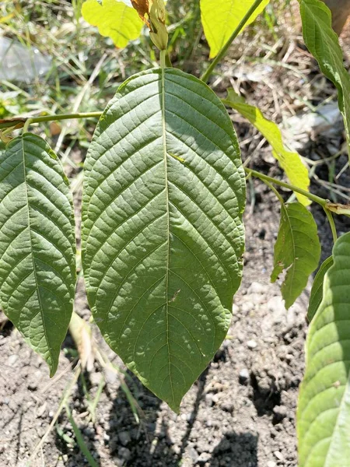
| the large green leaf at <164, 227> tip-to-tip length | 7.5 inches |
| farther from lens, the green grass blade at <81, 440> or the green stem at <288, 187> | the green grass blade |
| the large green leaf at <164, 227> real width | 3.6 inches |
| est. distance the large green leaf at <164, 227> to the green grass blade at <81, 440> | 10.7 inches |
